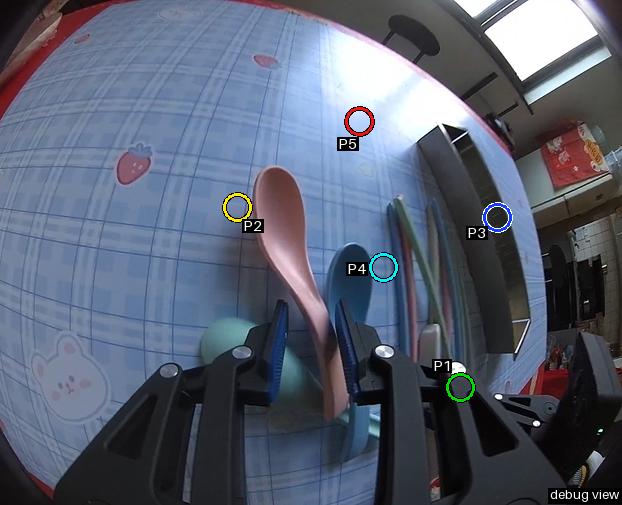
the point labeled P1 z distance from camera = 5.7 centimeters
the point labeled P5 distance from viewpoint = 21.7 centimeters
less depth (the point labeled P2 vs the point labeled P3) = The point labeled P2
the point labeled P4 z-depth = 18.2 centimeters
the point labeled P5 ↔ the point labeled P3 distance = 22.5 centimeters
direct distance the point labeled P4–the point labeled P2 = 11.6 centimeters
